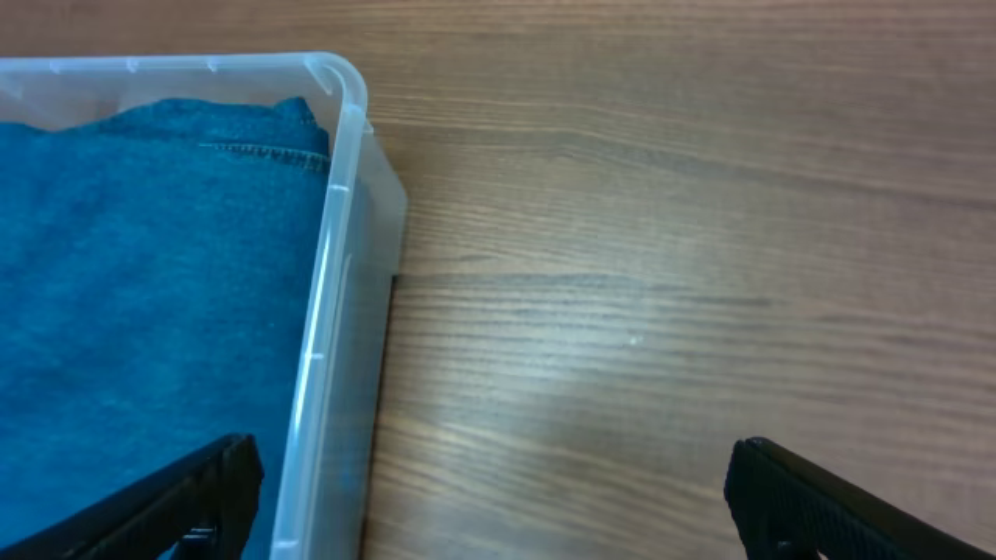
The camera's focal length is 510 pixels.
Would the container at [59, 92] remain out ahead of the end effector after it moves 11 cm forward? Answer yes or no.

Yes

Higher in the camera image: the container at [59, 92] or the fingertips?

The container at [59, 92]

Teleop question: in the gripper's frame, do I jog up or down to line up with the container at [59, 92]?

Up

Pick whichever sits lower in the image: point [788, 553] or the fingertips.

Point [788, 553]

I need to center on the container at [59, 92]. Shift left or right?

Left

